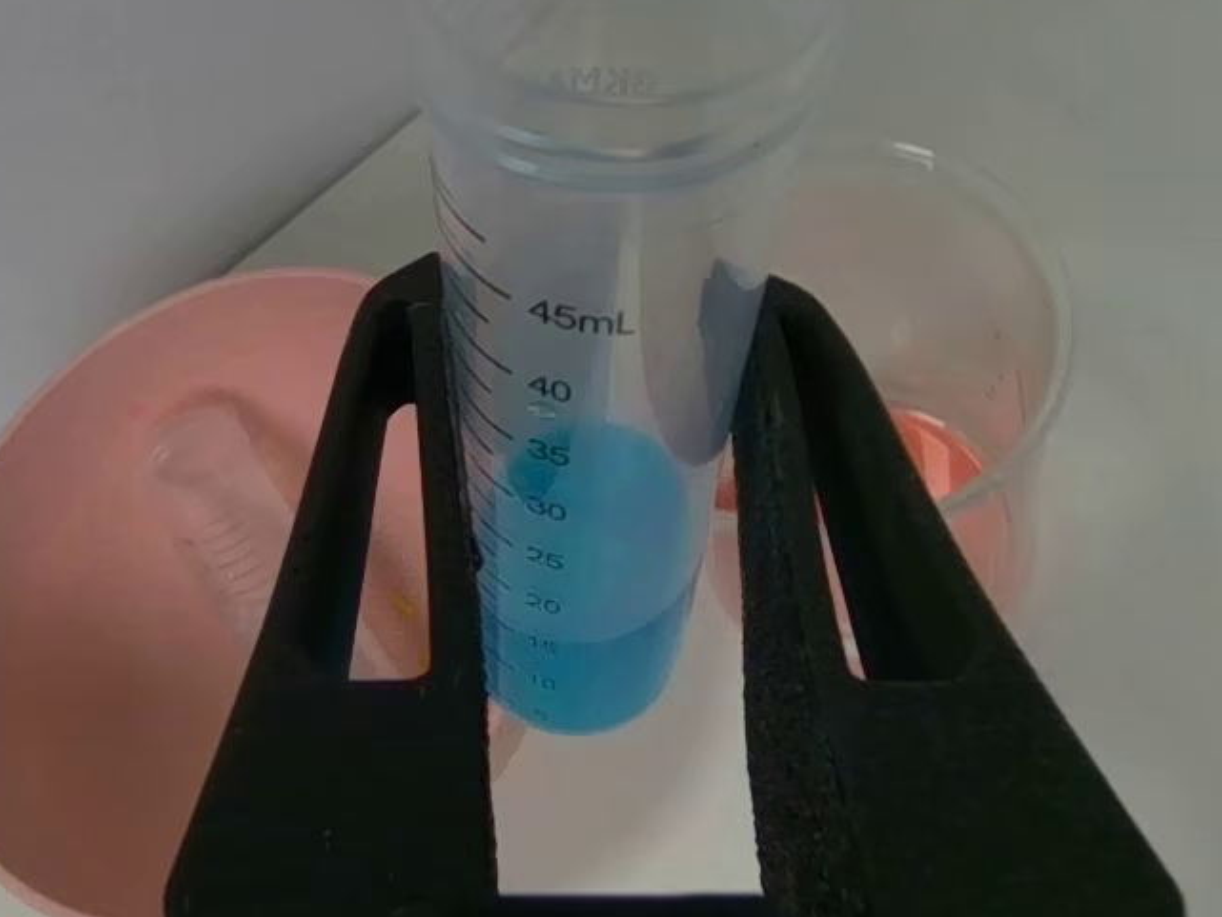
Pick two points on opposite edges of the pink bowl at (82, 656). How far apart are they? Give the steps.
Physical size ≈ 13.7 cm
Edges: (4, 880), (198, 286)
Size in pixels = √((198 - 4)² + (880 - 286)²) = 625 px
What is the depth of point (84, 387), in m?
0.308
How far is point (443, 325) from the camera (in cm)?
11.9
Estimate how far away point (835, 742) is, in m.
0.075
